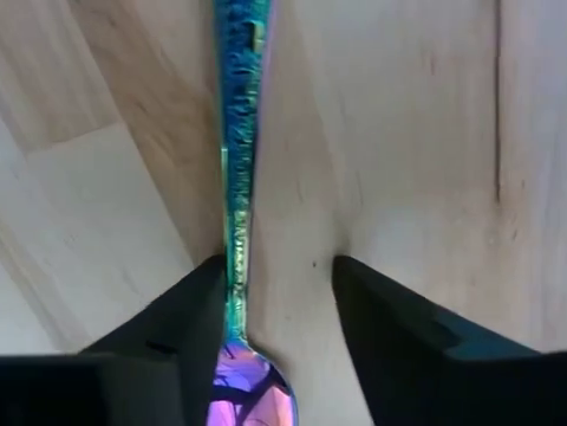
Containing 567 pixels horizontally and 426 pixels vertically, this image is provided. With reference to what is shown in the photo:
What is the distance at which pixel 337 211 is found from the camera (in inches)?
3.17

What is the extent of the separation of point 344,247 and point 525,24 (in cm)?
5.1

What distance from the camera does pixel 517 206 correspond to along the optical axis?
8.5 centimetres

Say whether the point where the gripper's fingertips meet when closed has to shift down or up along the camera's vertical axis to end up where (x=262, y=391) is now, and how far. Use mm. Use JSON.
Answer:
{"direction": "down", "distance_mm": 31}

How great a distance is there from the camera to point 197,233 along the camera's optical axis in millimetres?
83

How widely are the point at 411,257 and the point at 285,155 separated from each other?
37 millimetres

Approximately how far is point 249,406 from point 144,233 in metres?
0.059

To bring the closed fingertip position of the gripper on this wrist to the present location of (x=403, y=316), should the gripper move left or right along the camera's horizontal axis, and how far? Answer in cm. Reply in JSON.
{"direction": "right", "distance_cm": 2.0}

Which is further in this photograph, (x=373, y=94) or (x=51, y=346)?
(x=51, y=346)

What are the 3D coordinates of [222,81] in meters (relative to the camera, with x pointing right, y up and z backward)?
(-0.011, 0.024, -0.068)

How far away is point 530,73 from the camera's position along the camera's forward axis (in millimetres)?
72

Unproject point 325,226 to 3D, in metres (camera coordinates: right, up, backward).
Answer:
(0.009, -0.003, -0.082)

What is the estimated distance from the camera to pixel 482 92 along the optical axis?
0.239ft

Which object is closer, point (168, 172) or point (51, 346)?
point (168, 172)

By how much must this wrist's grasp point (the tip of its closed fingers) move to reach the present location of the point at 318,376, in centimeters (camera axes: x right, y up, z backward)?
(0.7, -2.7, 0.3)

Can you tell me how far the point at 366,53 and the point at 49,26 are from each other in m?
0.054

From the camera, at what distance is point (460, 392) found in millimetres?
56

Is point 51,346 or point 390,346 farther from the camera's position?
point 51,346

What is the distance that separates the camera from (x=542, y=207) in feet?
0.282

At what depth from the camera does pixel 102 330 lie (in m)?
0.096

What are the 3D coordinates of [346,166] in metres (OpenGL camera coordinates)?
(0.012, 0.009, -0.076)

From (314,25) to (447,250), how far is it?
5.5 cm

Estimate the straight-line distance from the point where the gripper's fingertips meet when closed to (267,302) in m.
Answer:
0.019

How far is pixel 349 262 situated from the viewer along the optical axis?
3.59 inches

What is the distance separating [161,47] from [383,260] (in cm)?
6.3
